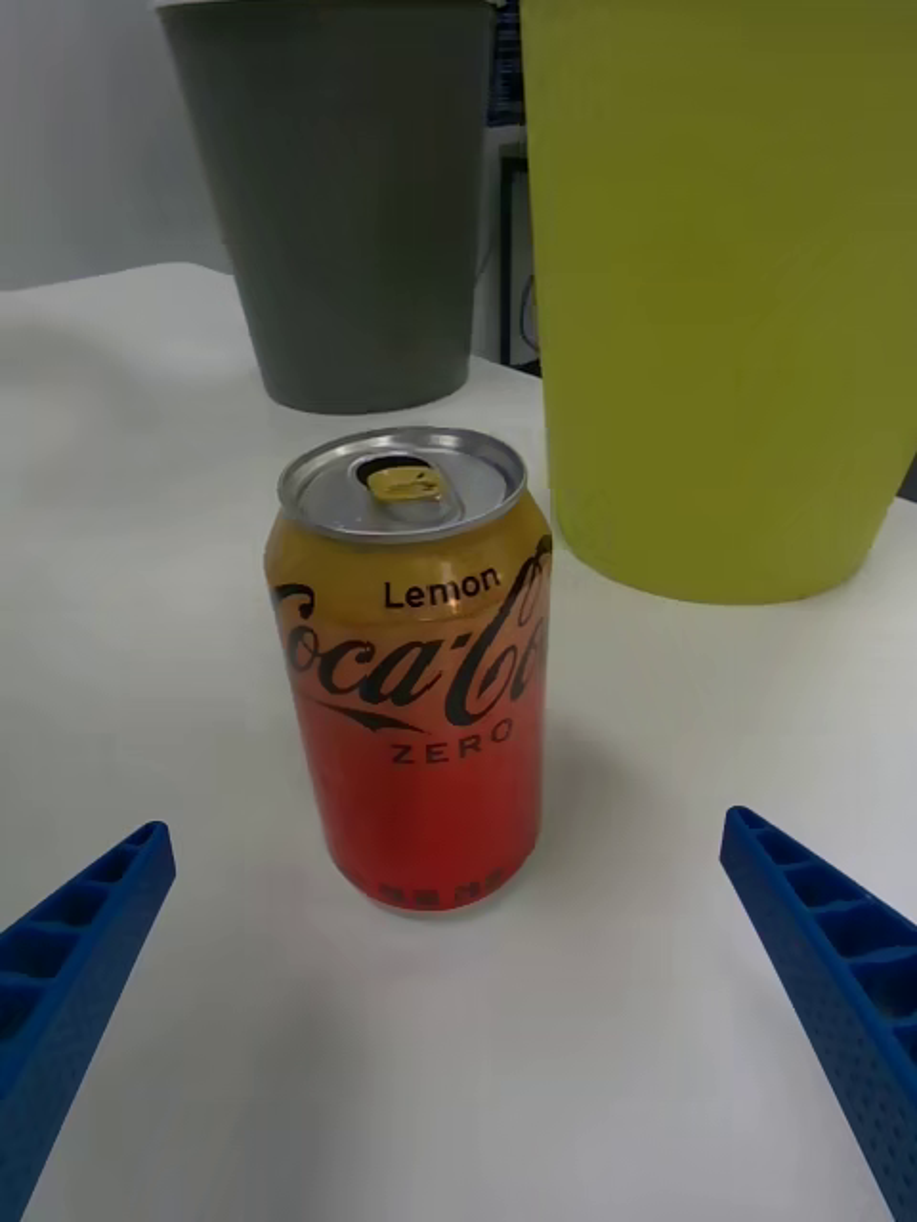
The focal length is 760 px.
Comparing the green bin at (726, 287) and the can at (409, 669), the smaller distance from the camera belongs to the can.
